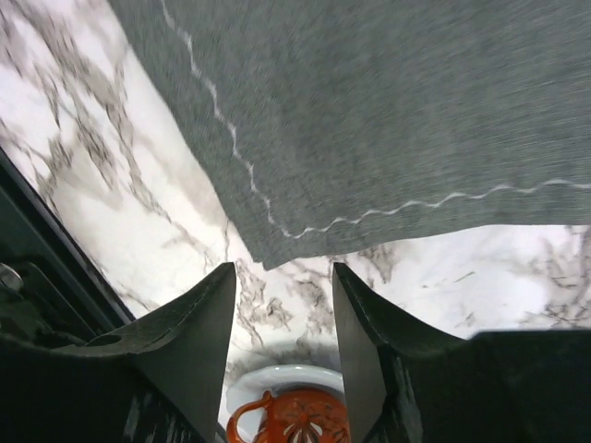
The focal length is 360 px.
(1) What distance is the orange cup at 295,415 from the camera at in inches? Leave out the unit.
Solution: 10.9
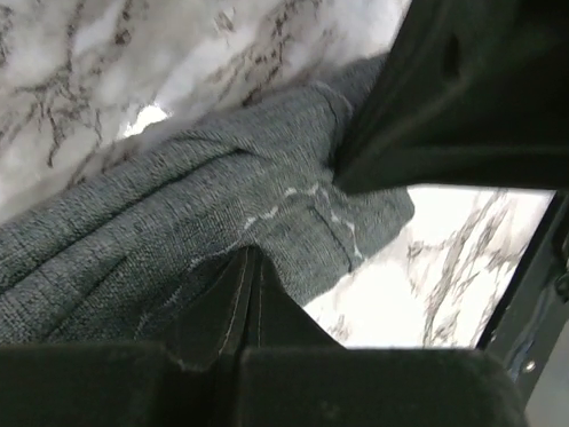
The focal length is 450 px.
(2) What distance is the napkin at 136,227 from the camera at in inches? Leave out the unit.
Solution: 4.6
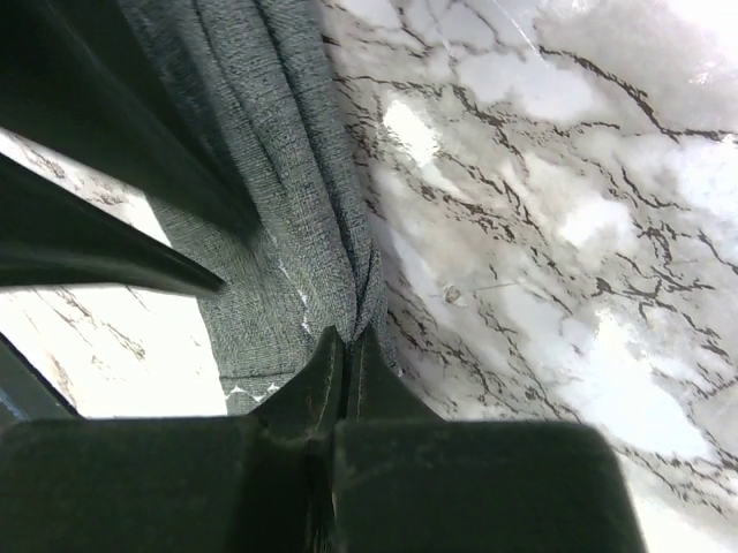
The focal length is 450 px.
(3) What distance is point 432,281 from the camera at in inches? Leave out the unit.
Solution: 5.7
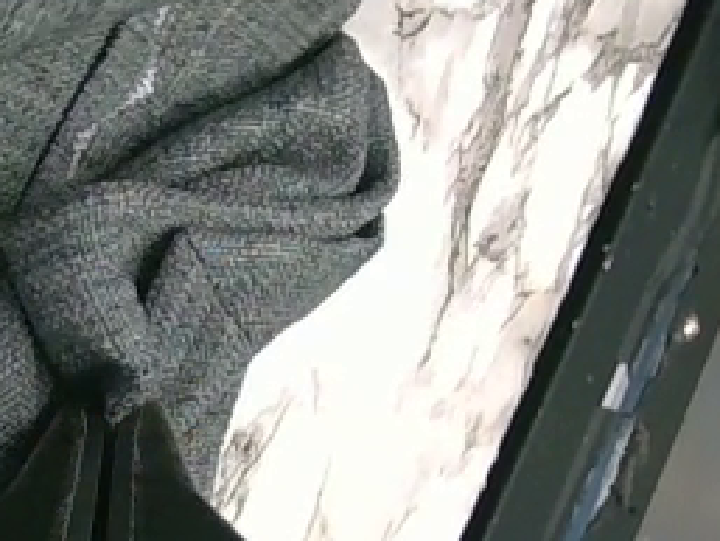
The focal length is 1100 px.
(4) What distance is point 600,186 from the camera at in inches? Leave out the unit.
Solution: 12.7
